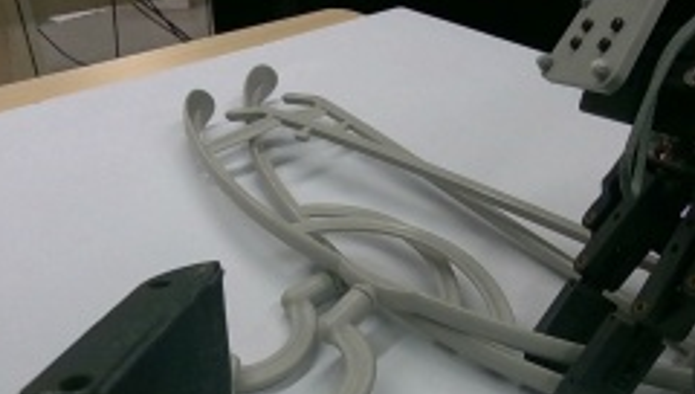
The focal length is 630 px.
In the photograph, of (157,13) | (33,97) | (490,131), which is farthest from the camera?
(157,13)

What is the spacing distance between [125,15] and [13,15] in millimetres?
353

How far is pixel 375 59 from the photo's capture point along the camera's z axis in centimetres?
56.7

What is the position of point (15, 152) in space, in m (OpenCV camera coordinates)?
(-0.201, -0.026, 0.411)

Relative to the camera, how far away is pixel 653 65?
0.652 feet

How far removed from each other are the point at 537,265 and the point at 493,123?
168 mm

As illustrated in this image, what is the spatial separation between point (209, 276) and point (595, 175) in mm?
363

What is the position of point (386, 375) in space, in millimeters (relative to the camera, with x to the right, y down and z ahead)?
(17, 75, 258)

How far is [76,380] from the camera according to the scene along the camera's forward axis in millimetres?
68

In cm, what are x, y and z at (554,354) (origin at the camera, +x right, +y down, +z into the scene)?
(8.2, 6.2, 23.7)

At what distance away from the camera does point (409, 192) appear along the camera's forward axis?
1.251 ft

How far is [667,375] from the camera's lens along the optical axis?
23.6 centimetres

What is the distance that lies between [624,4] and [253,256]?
207mm

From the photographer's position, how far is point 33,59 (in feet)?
5.652

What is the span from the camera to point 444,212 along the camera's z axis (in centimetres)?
36.4

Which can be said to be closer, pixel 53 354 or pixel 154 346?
pixel 154 346

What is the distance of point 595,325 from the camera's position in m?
0.243

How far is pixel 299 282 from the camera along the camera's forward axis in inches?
11.64

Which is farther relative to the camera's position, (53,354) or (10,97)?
(10,97)

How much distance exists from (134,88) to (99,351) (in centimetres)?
45.7

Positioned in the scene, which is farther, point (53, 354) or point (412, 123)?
point (412, 123)

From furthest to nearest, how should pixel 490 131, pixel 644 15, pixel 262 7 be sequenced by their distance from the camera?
pixel 262 7 → pixel 490 131 → pixel 644 15

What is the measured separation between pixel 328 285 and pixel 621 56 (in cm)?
16.2
